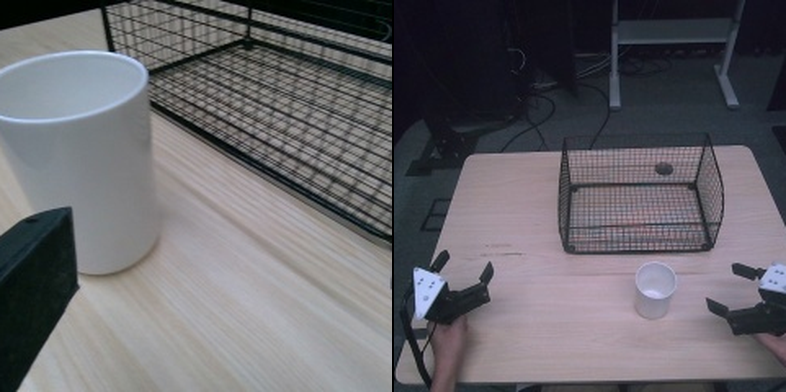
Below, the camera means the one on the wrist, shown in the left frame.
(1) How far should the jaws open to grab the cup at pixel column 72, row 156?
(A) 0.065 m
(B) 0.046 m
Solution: (A)
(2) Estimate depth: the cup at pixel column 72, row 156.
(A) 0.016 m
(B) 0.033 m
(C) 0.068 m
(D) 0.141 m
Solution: (D)
